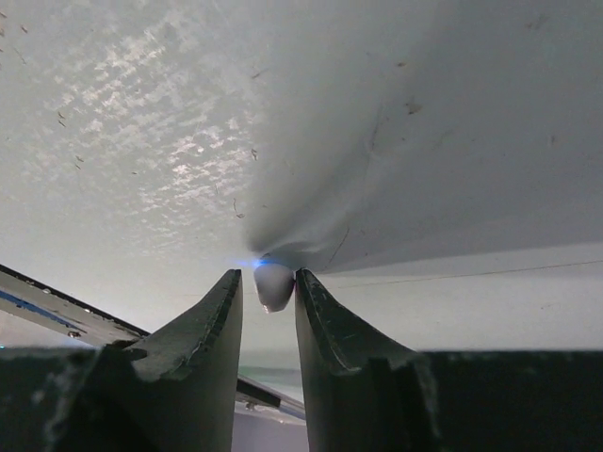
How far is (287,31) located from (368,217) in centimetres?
5.7

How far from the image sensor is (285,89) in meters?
0.08

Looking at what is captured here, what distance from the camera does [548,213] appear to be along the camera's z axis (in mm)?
97

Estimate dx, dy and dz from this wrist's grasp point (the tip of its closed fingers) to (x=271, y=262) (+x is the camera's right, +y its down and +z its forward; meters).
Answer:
(0.001, -0.004, 0.001)

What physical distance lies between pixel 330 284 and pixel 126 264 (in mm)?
97

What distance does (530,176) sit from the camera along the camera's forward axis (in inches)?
3.47

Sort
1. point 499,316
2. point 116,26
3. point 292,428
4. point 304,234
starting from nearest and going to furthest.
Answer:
1. point 116,26
2. point 304,234
3. point 499,316
4. point 292,428

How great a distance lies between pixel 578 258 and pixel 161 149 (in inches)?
4.43

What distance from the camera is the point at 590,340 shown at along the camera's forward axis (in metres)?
0.16

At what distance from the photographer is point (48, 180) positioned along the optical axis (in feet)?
0.42

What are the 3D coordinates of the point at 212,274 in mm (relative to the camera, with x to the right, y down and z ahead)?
(-39, 21, 174)

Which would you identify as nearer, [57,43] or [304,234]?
[57,43]

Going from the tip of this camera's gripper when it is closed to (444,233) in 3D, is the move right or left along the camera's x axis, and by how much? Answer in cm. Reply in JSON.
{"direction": "right", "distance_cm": 5.1}

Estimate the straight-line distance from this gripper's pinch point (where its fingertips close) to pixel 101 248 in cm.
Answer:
8.1

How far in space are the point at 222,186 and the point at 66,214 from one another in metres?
0.08

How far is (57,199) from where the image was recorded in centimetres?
14.0

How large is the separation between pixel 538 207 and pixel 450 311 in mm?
70

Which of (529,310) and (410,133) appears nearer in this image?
(410,133)

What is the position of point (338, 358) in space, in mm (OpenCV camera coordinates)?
(6, 22, 68)

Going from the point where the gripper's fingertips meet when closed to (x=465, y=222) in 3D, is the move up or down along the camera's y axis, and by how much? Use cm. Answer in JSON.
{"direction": "up", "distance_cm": 1.9}

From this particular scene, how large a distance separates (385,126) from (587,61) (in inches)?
1.29

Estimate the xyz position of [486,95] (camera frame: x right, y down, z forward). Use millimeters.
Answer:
(32, -23, 73)

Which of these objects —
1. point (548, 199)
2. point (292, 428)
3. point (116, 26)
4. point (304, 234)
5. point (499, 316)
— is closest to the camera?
point (116, 26)

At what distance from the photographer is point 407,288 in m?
0.15

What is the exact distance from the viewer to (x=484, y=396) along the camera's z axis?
33mm

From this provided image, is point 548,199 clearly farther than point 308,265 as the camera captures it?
No

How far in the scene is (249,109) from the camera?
0.09 meters
